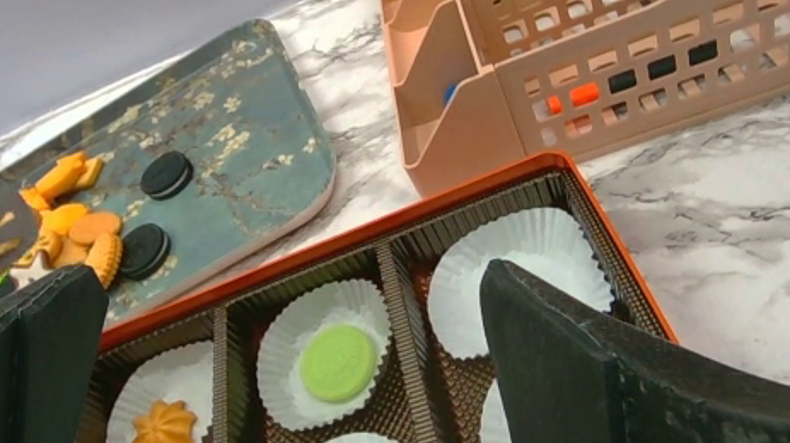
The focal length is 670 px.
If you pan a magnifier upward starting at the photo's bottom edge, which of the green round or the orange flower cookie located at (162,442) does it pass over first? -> the orange flower cookie
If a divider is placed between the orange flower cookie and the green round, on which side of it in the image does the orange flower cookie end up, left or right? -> left
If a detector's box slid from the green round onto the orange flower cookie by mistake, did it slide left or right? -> left
